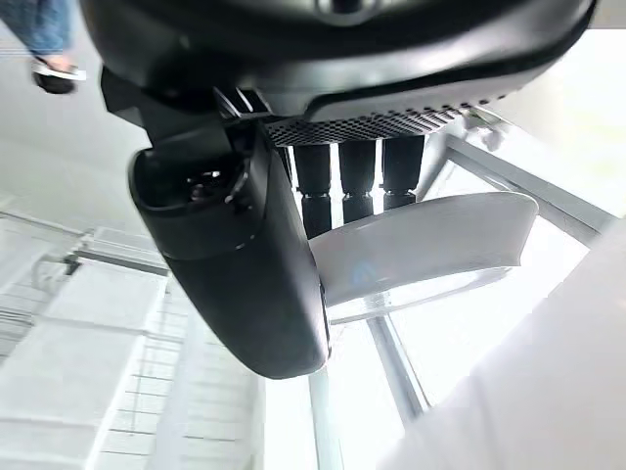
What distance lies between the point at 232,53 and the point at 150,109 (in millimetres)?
17

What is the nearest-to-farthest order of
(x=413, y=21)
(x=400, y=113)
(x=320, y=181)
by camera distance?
(x=413, y=21), (x=400, y=113), (x=320, y=181)

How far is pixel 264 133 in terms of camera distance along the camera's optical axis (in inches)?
2.35

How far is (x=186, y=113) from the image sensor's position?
49mm

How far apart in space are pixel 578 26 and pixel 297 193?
0.108 meters

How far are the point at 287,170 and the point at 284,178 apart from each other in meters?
0.051

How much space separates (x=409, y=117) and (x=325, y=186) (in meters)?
0.071

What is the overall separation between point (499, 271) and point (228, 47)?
0.574 ft

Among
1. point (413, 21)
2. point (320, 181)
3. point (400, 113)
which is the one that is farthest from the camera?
point (320, 181)

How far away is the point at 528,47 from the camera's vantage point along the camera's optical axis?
0.048 meters

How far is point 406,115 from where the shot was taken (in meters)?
0.068

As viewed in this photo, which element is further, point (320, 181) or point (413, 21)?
point (320, 181)

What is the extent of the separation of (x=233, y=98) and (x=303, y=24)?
1.6cm

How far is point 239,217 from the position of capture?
5.4cm

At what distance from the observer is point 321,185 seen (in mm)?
137

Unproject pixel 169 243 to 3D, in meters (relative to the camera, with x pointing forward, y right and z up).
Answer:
(0.056, -0.027, 0.000)

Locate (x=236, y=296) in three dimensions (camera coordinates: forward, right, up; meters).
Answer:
(0.066, -0.017, -0.012)

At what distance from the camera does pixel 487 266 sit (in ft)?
0.406

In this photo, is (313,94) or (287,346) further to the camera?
(287,346)

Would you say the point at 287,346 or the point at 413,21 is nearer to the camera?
the point at 413,21

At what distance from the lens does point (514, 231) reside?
12.8 centimetres

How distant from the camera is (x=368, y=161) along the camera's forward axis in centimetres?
13.1

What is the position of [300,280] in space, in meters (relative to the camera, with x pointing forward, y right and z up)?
(0.074, -0.003, -0.009)
